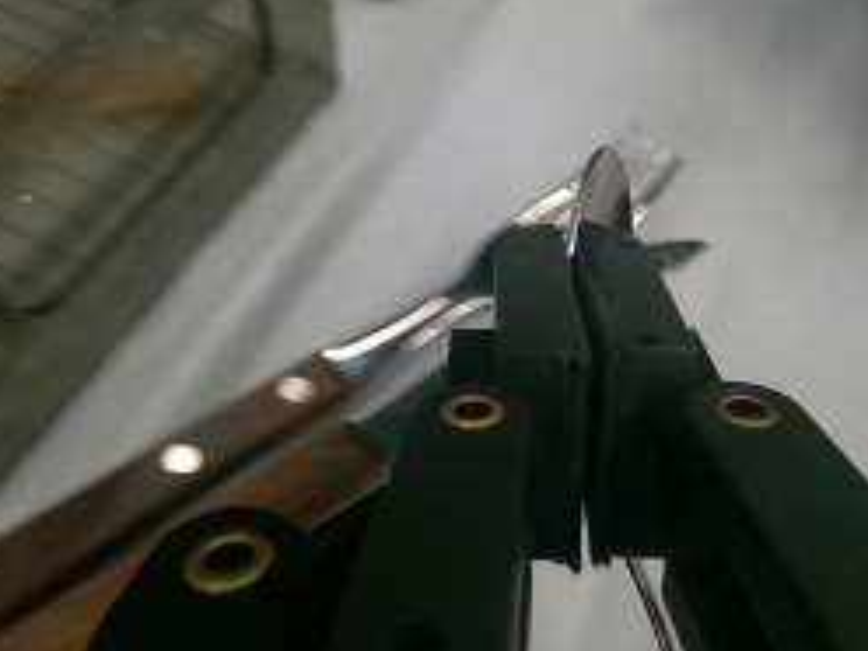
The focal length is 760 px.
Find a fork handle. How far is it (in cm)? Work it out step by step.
Location: (1, 582)
Opposite edges: (84, 486), (120, 546)
Apparent span = √((120 - 84)² + (546 - 486)²) = 70 px
Physical span ≈ 1.4 cm
Depth = focal length × physical span / apparent span = 760 × 1.4 / 70 = 15.2 cm
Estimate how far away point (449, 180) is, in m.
0.22
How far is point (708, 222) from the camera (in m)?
0.22
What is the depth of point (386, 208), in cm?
21.1
